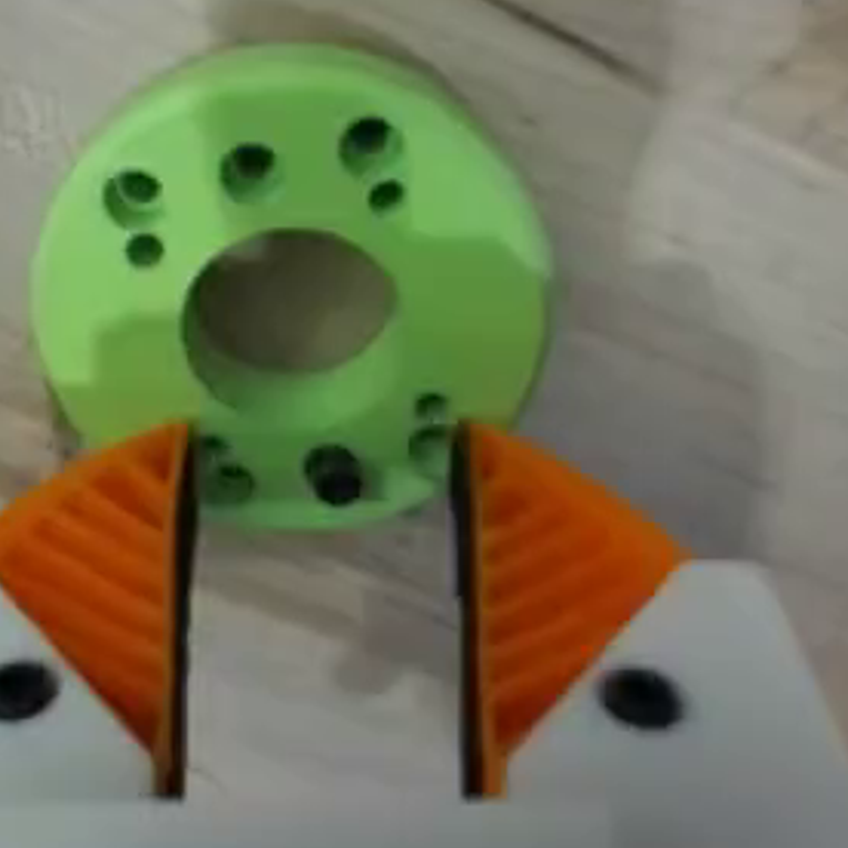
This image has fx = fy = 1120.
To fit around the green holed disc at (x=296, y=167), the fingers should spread 9 cm.
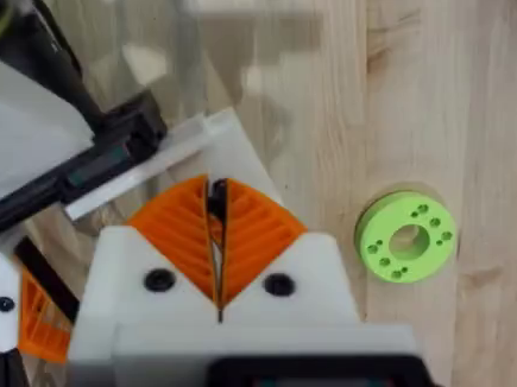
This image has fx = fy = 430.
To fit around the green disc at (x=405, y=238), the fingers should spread 9 cm.
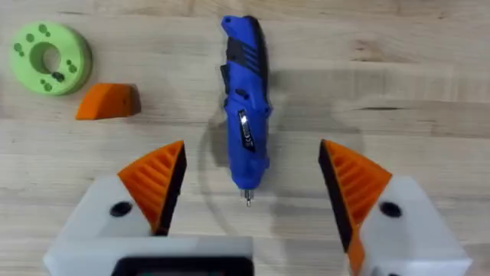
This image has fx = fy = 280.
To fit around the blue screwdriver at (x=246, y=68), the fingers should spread 5 cm.
